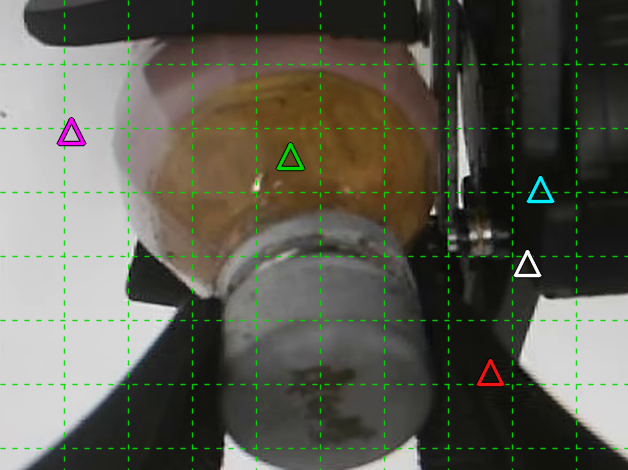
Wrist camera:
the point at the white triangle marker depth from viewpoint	13.0 cm
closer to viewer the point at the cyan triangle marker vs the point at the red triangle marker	The point at the red triangle marker
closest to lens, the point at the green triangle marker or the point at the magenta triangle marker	The point at the green triangle marker
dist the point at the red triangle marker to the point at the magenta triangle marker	26.9 cm
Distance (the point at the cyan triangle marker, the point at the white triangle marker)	1.5 cm
